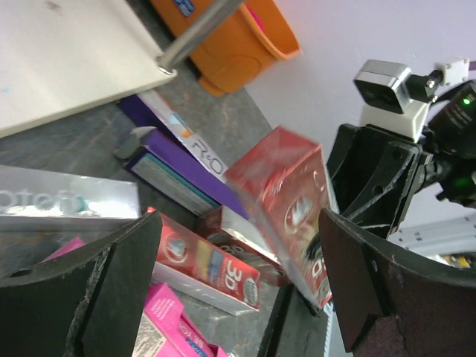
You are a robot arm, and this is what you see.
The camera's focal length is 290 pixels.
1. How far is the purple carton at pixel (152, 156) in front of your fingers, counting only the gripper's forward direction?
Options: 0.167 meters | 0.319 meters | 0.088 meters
0.167 meters
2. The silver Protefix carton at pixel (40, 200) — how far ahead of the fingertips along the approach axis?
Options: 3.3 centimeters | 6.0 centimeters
6.0 centimeters
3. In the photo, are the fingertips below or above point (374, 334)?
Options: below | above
above
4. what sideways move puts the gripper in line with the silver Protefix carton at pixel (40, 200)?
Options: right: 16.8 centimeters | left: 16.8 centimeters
left: 16.8 centimeters
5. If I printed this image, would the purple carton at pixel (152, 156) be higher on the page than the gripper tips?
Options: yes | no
yes
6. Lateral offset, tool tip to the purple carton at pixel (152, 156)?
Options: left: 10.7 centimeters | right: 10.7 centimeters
left: 10.7 centimeters
